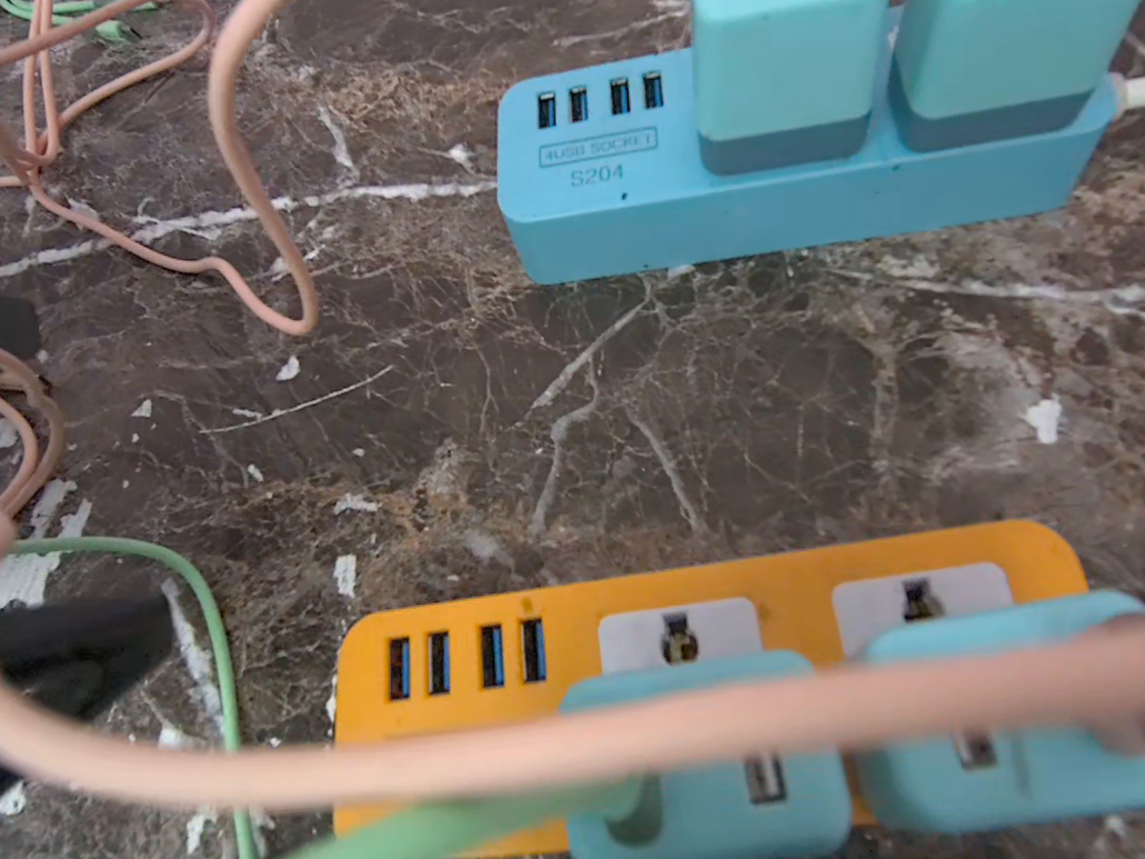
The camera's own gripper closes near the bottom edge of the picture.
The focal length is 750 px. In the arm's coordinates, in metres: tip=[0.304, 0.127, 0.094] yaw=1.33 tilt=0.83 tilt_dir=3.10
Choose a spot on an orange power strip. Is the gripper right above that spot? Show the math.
Orange power strip: at (479, 660)
Going straight down, the gripper lands at: (568, 822)
Gap right in the image ≈ -0.034 m
Gap up in the image ≈ 0.021 m
Image right, in the arm's axes = (cos(yaw), sin(yaw)) = (cos(1.33), sin(1.33)) = (0.238, 0.971)
Image up, in the arm's axes = (-sin(yaw), cos(yaw)) = (-0.971, 0.238)
Move = gap right · image right + gap up · image up = -0.034 · (0.238, 0.971) + 0.021 · (-0.971, 0.238) = (-0.028, -0.028) m
New position = tip + move = (0.304, 0.127) + (-0.028, -0.028) = (0.276, 0.099) m
Length of the move = √((-0.028)² + (-0.028)²) = 0.040 m
Lined up (within 0.02 m)? 0.040 ≥ 0.02, so no
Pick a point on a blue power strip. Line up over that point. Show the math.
Blue power strip: at (612, 202)
Going straight down, the gripper lands at: (568, 822)
Gap right in the image ≈ -0.003 m
Gap up in the image ≈ 0.130 m
Image right, in the arm's axes = (cos(yaw), sin(yaw)) = (cos(1.33), sin(1.33)) = (0.238, 0.971)
Image up, in the arm's axes = (-sin(yaw), cos(yaw)) = (-0.971, 0.238)
Move = gap right · image right + gap up · image up = -0.003 · (0.238, 0.971) + 0.130 · (-0.971, 0.238) = (-0.127, 0.028) m
New position = tip + move = (0.304, 0.127) + (-0.127, 0.028) = (0.177, 0.155) m
Length of the move = √((-0.127)² + 0.028²) = 0.130 m
Lined up before the move (within 0.02 m)? 0.130 ≥ 0.02, so no
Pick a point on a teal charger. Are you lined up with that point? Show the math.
Teal charger: at (767, 808)
Going straight down, the gripper lands at: (568, 822)
Gap right in the image ≈ 0.025 m
Gap up in the image ≈ 0.000 m
Image right, in the arm's axes = (cos(yaw), sin(yaw)) = (cos(1.33), sin(1.33)) = (0.238, 0.971)
Image up, in the arm's axes = (-sin(yaw), cos(yaw)) = (-0.971, 0.238)
Move = gap right · image right + gap up · image up = 0.025 · (0.238, 0.971) + 0.000 · (-0.971, 0.238) = (0.006, 0.024) m
New position = tip + move = (0.304, 0.127) + (0.006, 0.024) = (0.310, 0.151) m
Length of the move = √(0.006² + 0.024²) = 0.025 m
Lined up (within 0.02 m)? 0.025 ≥ 0.02, so no
